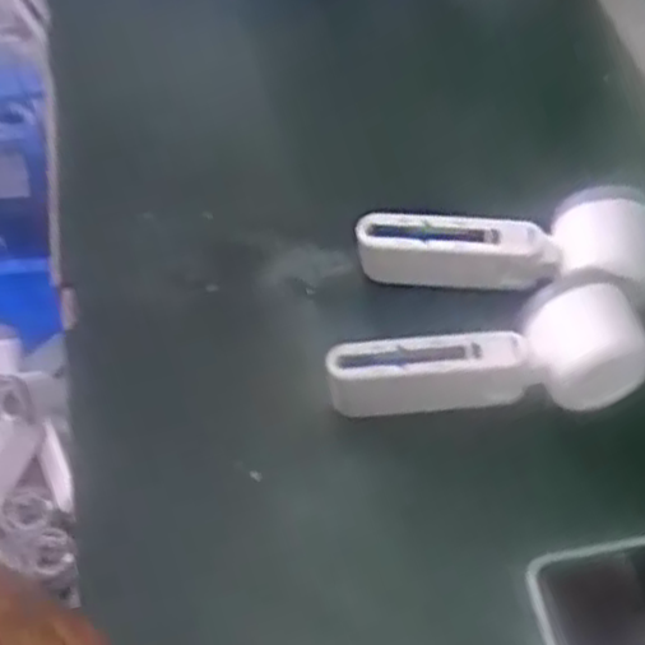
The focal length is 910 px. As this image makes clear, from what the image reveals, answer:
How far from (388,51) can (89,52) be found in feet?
0.797

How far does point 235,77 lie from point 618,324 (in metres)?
0.457

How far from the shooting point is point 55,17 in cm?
70.1

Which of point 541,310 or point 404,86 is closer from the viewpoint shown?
point 541,310

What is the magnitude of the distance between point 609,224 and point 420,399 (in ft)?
0.459

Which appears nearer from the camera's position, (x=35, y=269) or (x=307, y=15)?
(x=307, y=15)

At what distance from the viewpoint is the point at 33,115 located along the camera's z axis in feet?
3.619

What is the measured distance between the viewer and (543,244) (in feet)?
1.650

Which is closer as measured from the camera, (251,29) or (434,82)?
(251,29)

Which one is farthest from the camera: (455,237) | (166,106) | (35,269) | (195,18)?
(35,269)

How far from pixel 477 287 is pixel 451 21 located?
0.391 metres

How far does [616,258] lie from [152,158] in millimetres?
517

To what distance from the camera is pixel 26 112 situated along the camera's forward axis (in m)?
1.096

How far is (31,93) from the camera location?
1066 millimetres

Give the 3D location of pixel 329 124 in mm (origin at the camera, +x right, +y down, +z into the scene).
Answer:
(9, -177, 880)

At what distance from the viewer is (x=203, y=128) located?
0.865 m

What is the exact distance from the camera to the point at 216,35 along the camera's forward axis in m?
0.751

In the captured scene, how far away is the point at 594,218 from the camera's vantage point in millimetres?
493

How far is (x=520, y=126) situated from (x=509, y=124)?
15 mm

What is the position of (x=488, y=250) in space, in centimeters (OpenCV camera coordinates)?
(9.1, -3.8, 50.2)

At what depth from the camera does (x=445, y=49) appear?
862 millimetres

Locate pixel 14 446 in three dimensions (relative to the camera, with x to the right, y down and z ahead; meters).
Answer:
(-0.302, 0.126, 0.922)

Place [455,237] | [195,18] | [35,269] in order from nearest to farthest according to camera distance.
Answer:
[455,237] → [195,18] → [35,269]
